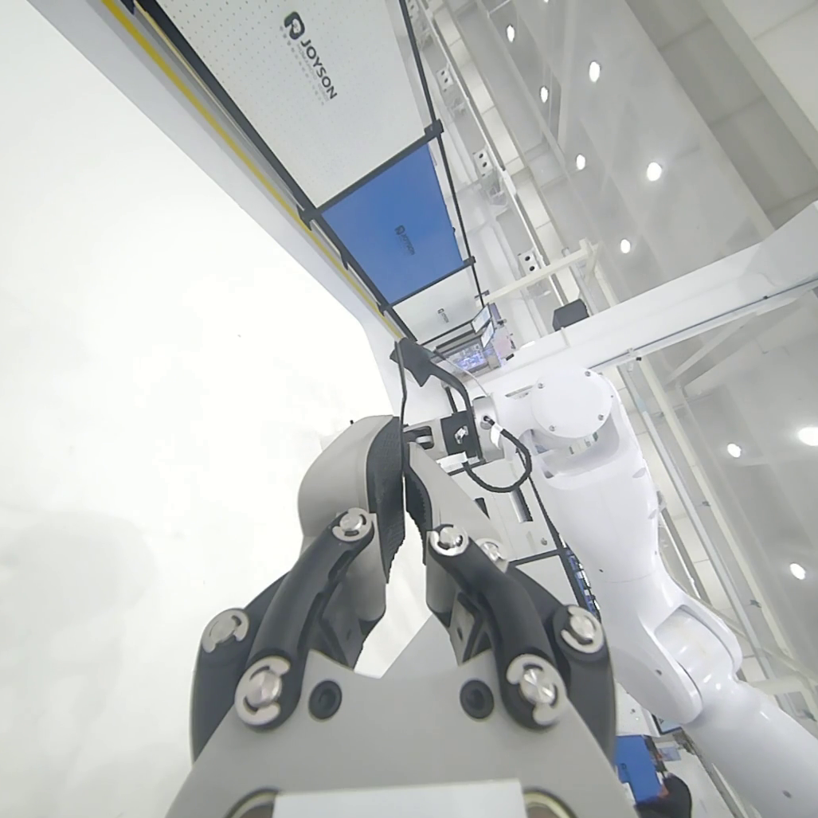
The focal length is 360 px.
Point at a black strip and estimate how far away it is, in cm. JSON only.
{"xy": [433, 130], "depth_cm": 201.7}
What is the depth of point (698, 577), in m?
4.434
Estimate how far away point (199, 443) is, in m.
0.270
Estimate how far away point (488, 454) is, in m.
0.381
